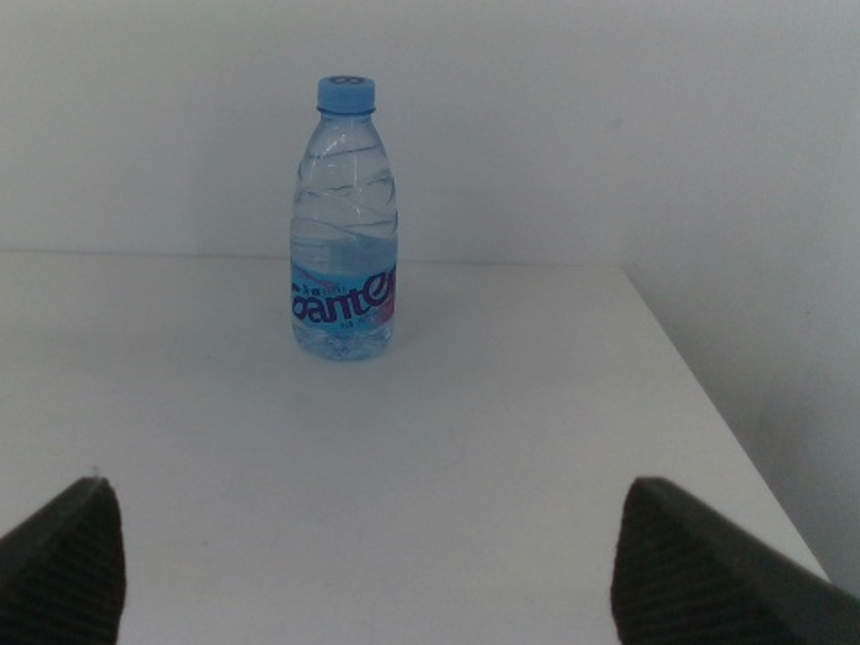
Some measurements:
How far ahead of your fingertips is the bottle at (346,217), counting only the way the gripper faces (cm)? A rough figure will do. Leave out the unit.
37
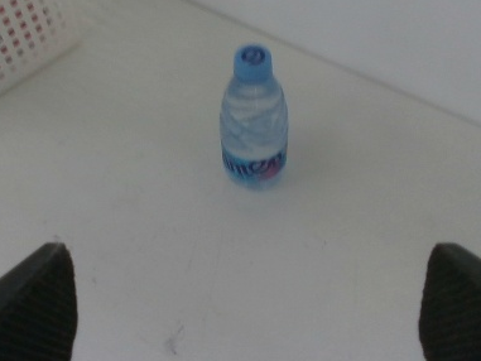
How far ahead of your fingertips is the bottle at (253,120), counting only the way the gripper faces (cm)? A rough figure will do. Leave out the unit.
37
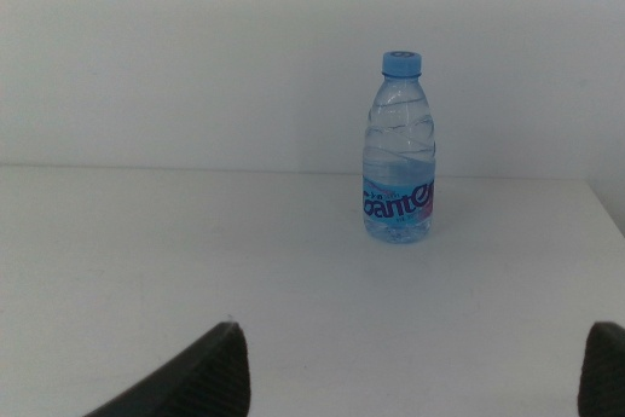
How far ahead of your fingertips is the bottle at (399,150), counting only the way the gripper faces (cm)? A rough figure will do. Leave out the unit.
37
